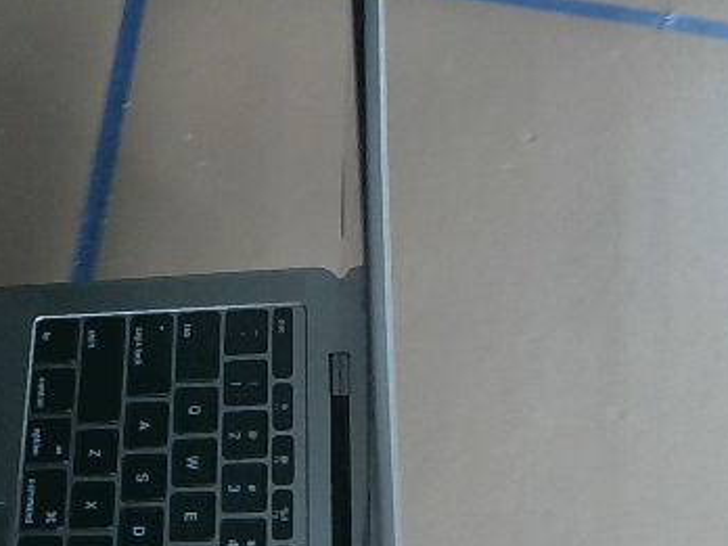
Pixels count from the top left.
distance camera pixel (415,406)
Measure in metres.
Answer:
around 0.416 metres
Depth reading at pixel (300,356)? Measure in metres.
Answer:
around 0.349 metres
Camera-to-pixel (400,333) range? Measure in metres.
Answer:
around 0.425 metres
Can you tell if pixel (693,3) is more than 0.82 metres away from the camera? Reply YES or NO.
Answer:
NO
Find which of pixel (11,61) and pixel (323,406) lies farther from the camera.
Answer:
pixel (11,61)
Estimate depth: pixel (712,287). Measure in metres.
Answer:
around 0.458 metres
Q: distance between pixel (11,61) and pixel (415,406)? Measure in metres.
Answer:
around 0.238 metres
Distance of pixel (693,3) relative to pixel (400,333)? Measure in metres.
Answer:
around 0.239 metres
